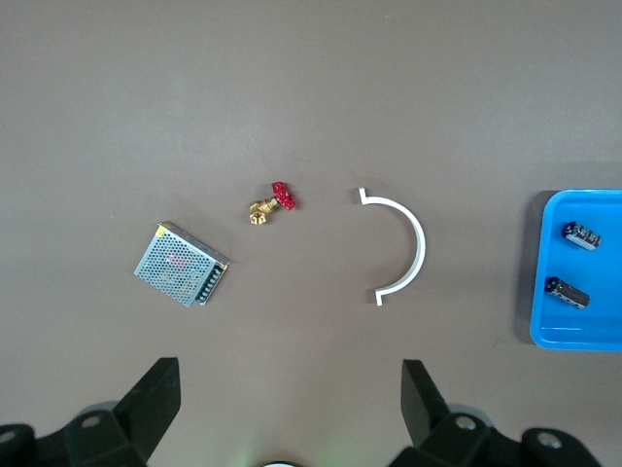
* **measured depth of the spot at 103,374:** 71 centimeters.
* **depth to the spot at 365,116:** 60 centimeters.
* **the spot at 45,365 depth from viewpoint:** 71 centimeters.
* **depth at the spot at 540,382:** 66 centimeters.
* **farther target (the spot at 302,49, the spot at 219,453):** The spot at 219,453.
* **3D distance between the spot at 45,365 and the spot at 103,374:** 11 centimeters.
